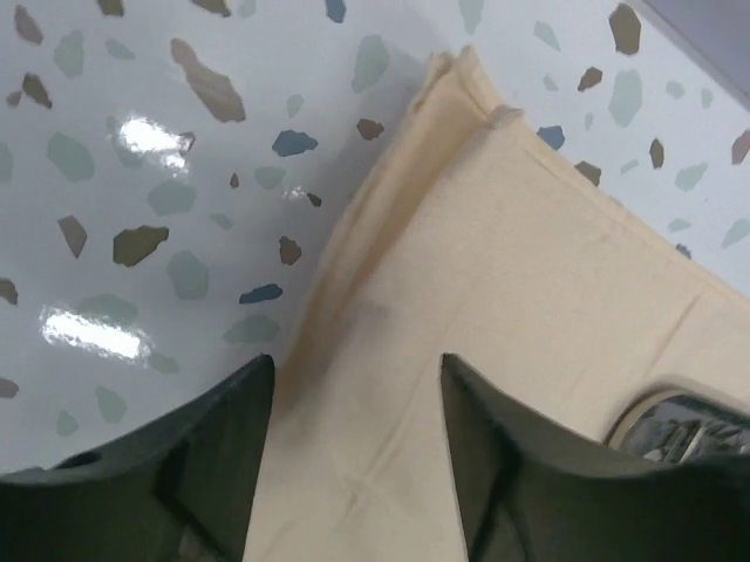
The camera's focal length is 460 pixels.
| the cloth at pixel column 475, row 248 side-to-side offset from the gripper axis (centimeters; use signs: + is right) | 4.8 |
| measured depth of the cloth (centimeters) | 19.6 |
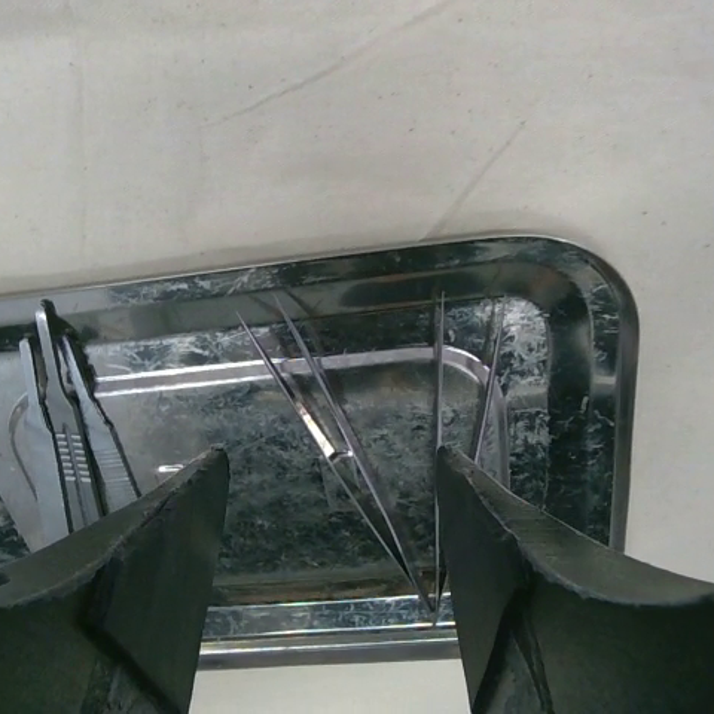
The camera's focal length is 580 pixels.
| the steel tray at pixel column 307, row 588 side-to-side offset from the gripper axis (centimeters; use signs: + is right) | -1.4 |
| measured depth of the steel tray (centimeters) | 22.5 |
